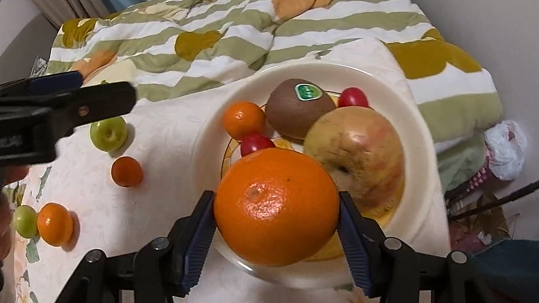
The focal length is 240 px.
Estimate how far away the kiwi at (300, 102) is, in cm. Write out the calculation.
Physical size ≈ 5.2 cm
Opposite edges: (273, 129), (317, 86)
Size in the image = √((317 - 273)² + (129 - 86)²) = 62 px
Distance from the camera = focal length × physical size / size in the image = 240 × 5.2 / 62 = 20.1 cm
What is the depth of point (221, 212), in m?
0.10
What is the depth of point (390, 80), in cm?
22.9
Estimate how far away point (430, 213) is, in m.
0.16
